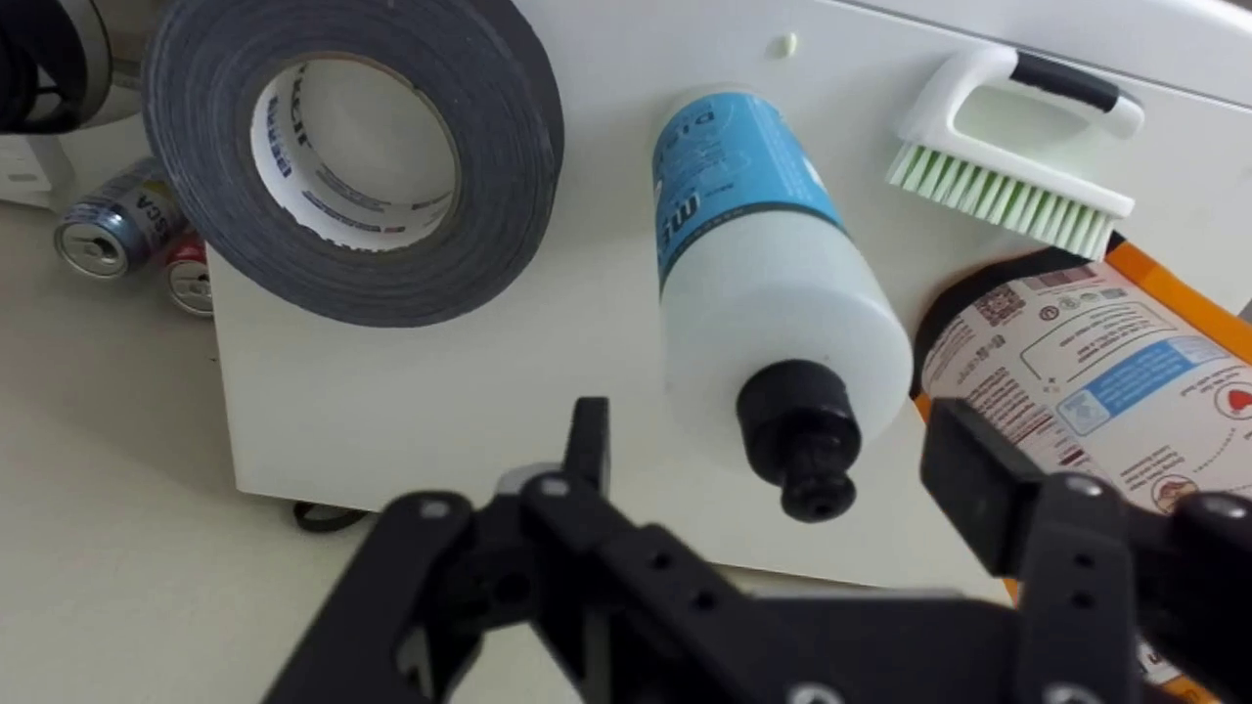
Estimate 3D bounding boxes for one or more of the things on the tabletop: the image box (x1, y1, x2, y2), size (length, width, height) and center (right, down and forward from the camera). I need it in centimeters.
- white plastic bottle: [652, 87, 912, 521]; [5.6, 4.5, 20.9]; [3.8, -3.7, 22.9] cm
- white scrub brush: [887, 46, 1144, 260]; [9.8, 6.1, 3.9]; [16.3, -8.8, 29.8] cm

